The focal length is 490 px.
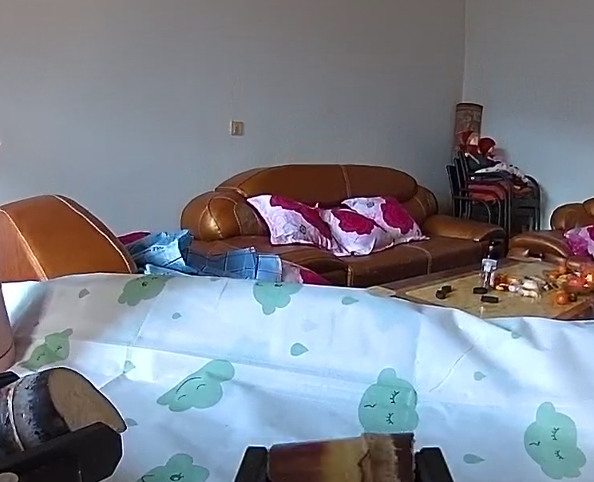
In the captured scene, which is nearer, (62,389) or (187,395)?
(62,389)

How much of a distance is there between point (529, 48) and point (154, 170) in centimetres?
344.7

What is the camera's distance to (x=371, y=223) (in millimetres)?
2906

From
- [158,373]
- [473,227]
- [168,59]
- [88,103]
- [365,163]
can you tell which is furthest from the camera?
[365,163]

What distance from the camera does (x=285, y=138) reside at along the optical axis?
10.745 feet

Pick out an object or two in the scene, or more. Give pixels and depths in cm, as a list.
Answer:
- cluttered coffee table [526, 293]: 177.1 cm

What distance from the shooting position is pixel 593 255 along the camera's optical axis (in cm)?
279.9

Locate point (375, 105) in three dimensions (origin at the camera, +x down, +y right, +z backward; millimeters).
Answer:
(-1092, 600, -3776)

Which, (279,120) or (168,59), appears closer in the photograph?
(168,59)

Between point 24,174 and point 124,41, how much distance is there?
899mm

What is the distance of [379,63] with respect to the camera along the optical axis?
3.758 meters

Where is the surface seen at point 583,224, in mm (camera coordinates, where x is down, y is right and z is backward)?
(-207, 2157, -3293)

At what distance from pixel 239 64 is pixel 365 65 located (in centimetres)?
114.7

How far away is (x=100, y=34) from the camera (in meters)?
2.380

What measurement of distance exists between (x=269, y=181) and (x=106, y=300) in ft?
8.251

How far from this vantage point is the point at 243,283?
442 millimetres

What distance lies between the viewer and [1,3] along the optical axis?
6.535 feet

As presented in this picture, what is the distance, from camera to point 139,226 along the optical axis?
2.684 metres
